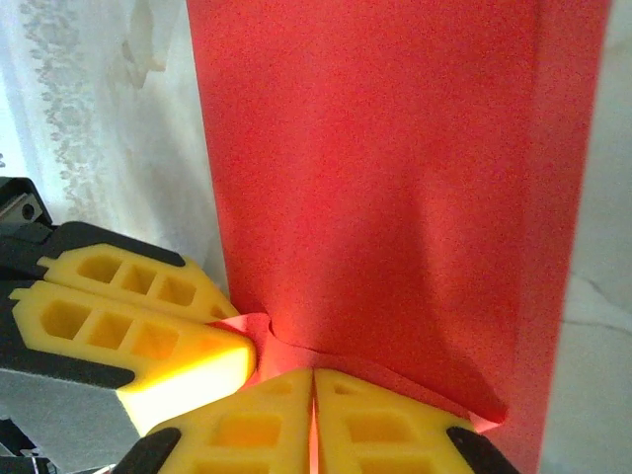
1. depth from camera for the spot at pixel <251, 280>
11.8 centimetres
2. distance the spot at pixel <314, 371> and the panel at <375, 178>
4.5 centimetres
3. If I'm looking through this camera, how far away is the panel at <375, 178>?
7.1 centimetres
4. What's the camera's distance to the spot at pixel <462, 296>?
6.2 centimetres
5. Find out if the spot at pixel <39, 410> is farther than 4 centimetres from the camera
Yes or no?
yes
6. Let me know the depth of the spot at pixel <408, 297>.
7.1 centimetres
